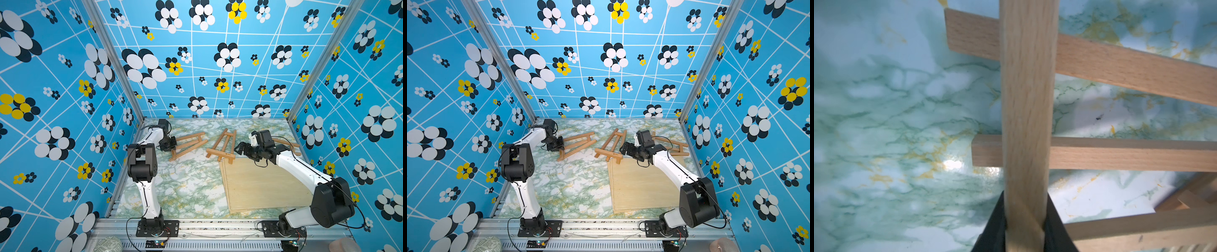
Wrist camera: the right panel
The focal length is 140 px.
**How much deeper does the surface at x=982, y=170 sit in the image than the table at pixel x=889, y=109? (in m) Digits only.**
0.028

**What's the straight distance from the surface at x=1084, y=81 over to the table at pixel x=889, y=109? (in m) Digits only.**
0.139

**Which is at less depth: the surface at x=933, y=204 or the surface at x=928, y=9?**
surface at x=928, y=9

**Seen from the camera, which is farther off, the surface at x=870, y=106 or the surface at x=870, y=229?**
surface at x=870, y=229

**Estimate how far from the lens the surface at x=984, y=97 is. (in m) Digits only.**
0.101

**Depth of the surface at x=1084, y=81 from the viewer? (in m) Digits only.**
0.114

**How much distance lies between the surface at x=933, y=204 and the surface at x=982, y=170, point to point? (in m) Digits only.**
0.050

